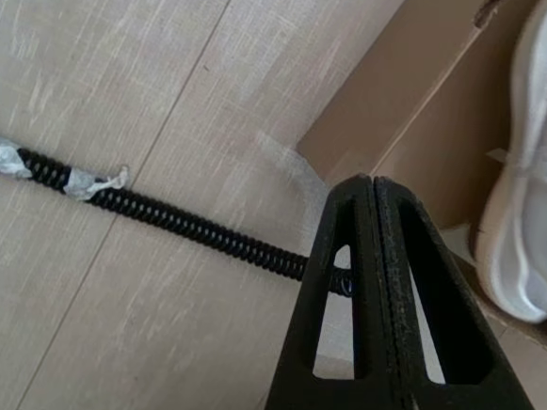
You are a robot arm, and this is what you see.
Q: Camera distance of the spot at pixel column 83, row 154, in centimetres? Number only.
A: 47.8
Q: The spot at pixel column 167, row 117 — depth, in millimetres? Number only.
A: 481
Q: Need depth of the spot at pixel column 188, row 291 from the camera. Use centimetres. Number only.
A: 54.3
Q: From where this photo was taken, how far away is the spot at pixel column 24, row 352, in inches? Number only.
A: 21.1
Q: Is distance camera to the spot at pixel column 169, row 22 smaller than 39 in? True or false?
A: True
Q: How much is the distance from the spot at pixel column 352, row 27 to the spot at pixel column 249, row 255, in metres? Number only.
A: 0.204
